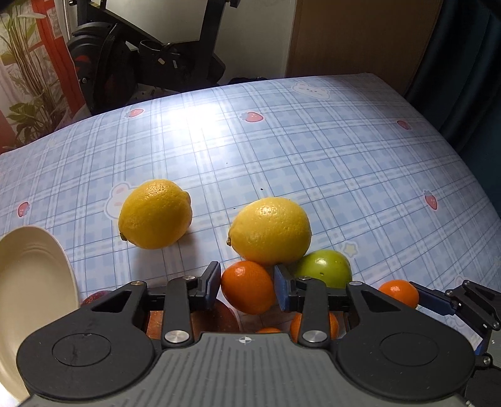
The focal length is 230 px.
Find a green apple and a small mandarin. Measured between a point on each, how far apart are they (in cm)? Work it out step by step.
Green apple: pixel (325, 267), depth ≈ 15.4 cm
Small mandarin: pixel (247, 287), depth ≈ 14.0 cm
Difference in the image plane ≈ 5.6 cm
Depth difference = 15.4 − 14.0 = 1.4 cm
Distance = √(difference in the image plane² + depth difference²) = √(5.6² + 1.4²) = 5.8 cm
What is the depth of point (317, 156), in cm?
26.3
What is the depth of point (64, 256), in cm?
15.9
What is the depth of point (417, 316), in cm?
5.8
